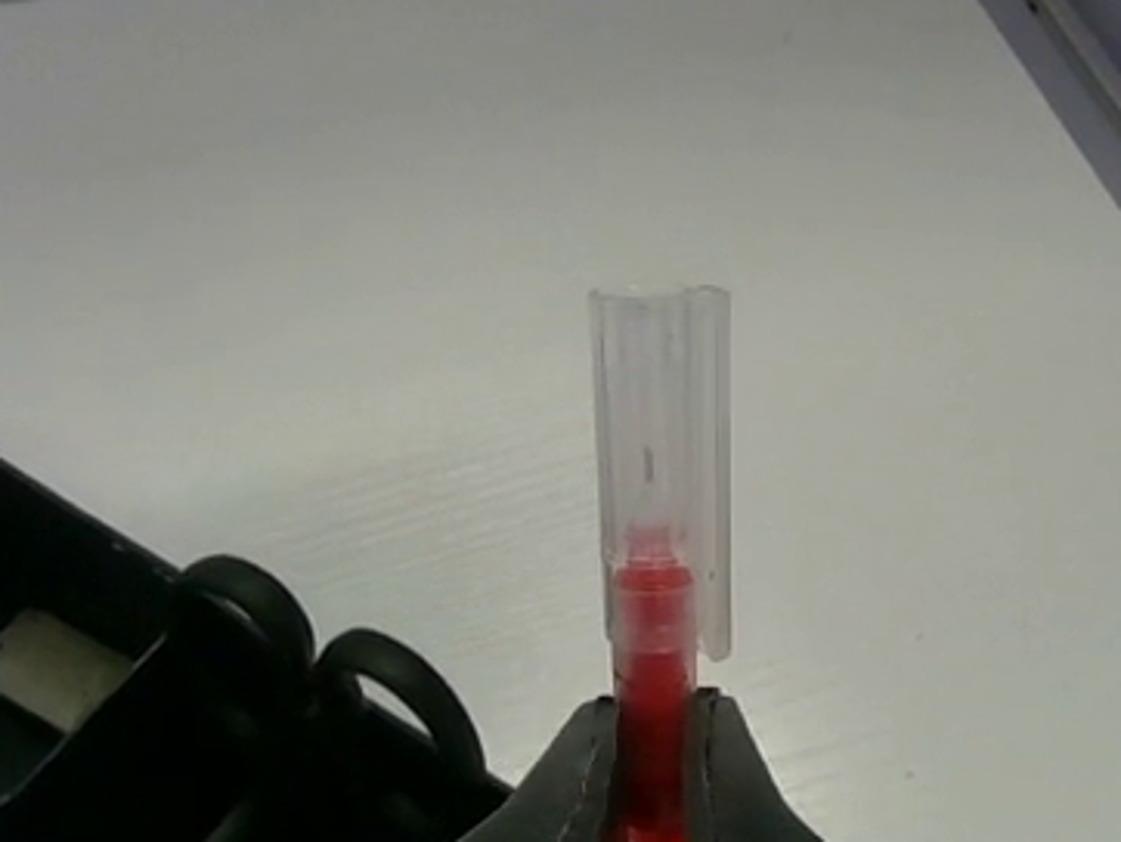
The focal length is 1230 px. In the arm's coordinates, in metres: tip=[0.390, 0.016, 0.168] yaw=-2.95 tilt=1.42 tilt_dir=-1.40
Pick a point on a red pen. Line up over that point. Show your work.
Red pen: at (658, 623)
Spot straight below the gripper: (660, 730)
Offset right in the picture ≈ -0.002 m
Offset up in the picture ≈ 0.002 m
Picture right, in the arm's axes = (cos(yaw), sin(yaw)) = (cos(-2.95), sin(-2.95)) = (-0.982, -0.190)
Picture up, in the arm's axes = (-sin(yaw), cos(yaw)) = (0.190, -0.982)
Move = offset right * picture right + offset up * picture up = -0.002 * (-0.982, -0.190) + 0.002 * (0.190, -0.982) = (0.002, -0.002) m
Goal = tip + move = (0.390, 0.016) + (0.002, -0.002) = (0.392, 0.014) m
Distance to move = sqrt(0.002^2 + (-0.002)^2) = 0.003 m
Lined up before the move (within 0.02 m)? 0.003 < 0.02, so yes
